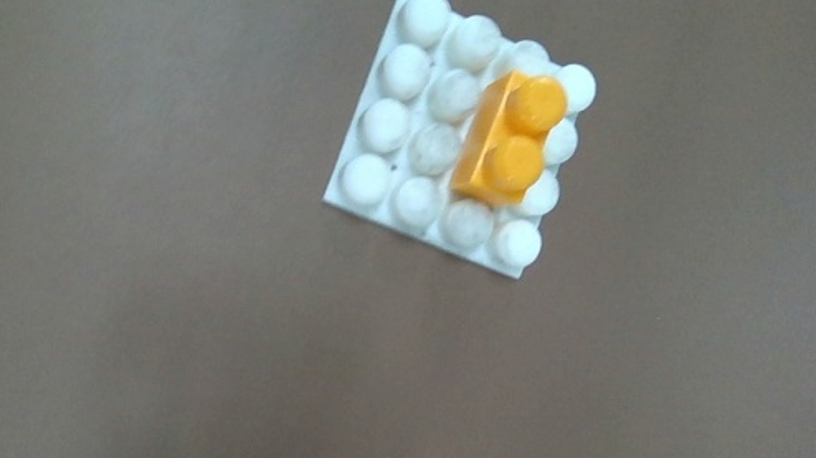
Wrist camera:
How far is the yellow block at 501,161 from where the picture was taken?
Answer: 32.1 centimeters
